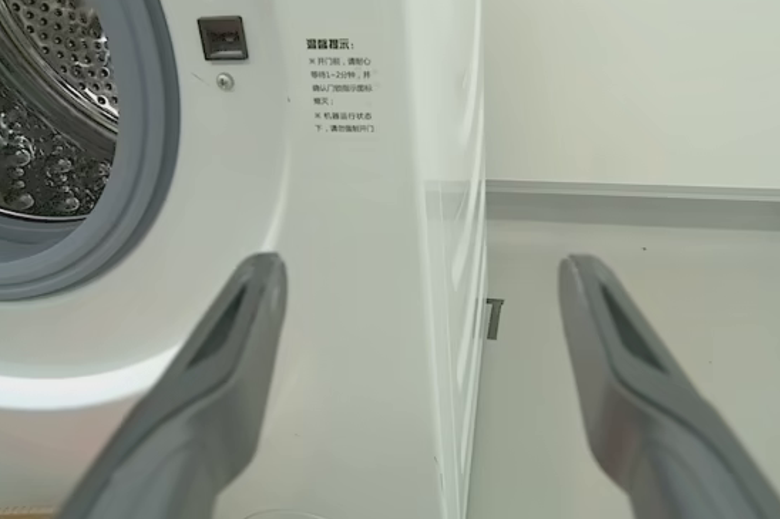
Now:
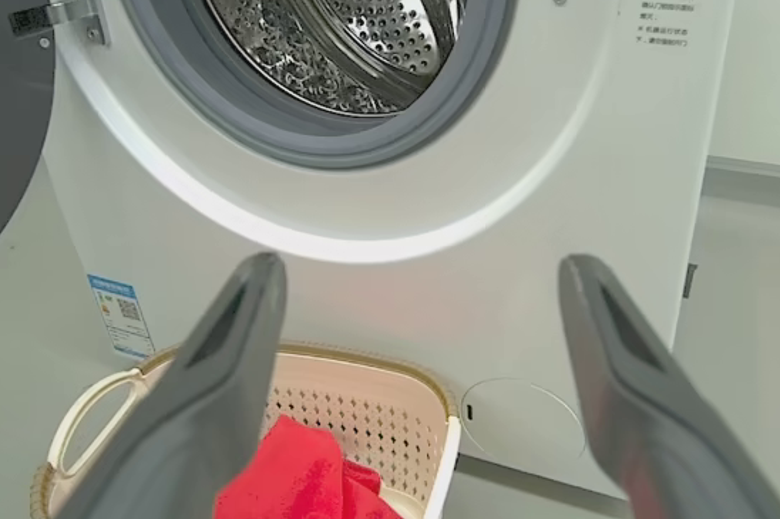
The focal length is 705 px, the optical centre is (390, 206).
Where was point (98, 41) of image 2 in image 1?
out of view
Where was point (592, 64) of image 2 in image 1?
[281, 156]
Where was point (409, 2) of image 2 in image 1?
hidden
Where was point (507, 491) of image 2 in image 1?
out of view
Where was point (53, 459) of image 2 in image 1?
out of view
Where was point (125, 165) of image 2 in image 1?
out of view
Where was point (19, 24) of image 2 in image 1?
out of view
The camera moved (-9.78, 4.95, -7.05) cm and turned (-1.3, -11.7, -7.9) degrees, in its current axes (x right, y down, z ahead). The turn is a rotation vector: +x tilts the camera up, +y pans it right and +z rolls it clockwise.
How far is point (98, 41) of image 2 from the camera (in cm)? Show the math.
Match in image 1: out of view, so can't triangulate
Depth by eye ≈ 56.0 cm
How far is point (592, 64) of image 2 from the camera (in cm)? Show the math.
Match in image 1: (281, 156)
Lens distortion: small
Without the rotation = (281, 156) rotated by (1.3, 11.7, 7.9) degrees = (434, 136)
Shift in x = 434 - 592 = -158 px
Pixels from centre = 434 - 390 = 44 px
Depth = (focal length × move right - pixels from centre × move ahead) / shift = (705 × (-9.78) - 44 × (-7.05)) / (-158) = (-6894.9 - (-310.2)) / (-158) = -6584.7 / (-158) = 41.7 cm
